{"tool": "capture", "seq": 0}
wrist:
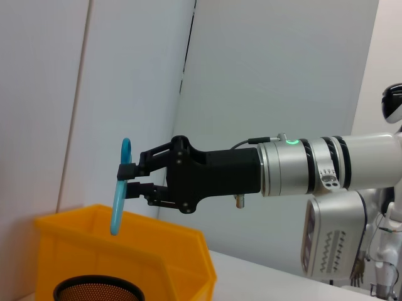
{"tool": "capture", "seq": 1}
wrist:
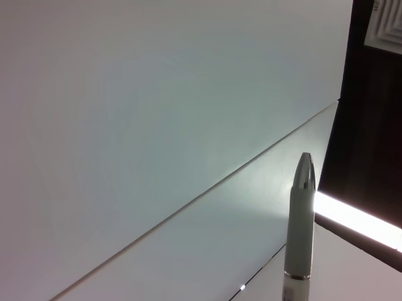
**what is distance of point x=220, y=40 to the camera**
~512 millimeters

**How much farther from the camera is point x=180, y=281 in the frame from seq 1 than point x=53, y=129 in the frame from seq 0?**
174 millimeters

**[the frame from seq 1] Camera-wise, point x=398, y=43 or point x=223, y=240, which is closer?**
point x=223, y=240

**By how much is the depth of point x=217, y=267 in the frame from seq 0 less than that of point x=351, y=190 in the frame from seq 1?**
2161 millimeters

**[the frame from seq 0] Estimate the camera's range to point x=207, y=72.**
~915 millimeters

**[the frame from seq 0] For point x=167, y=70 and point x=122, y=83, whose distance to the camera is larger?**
point x=167, y=70

